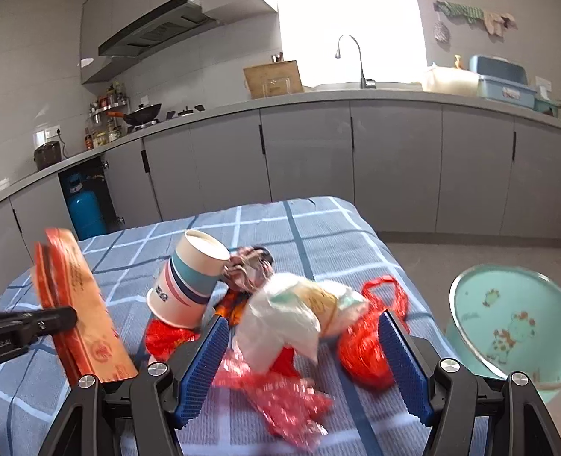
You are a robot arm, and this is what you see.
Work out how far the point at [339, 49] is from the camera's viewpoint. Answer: 1.17 m
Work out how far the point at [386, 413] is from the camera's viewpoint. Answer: 0.15 m
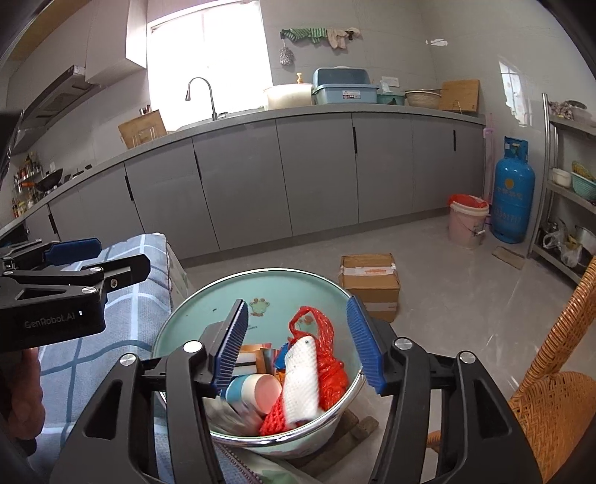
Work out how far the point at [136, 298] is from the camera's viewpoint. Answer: 0.26 m
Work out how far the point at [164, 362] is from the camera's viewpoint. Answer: 0.07 m
